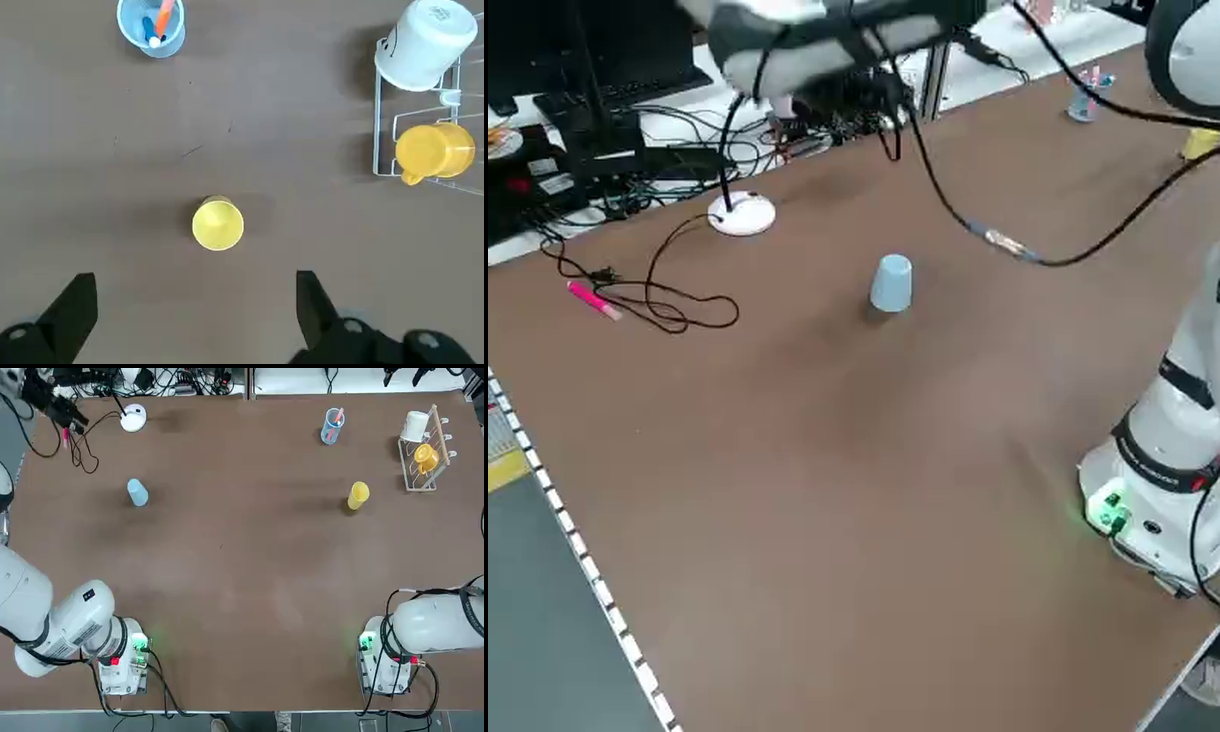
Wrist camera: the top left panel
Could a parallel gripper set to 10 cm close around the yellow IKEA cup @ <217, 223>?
yes
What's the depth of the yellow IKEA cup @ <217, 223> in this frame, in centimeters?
about 53.4 cm
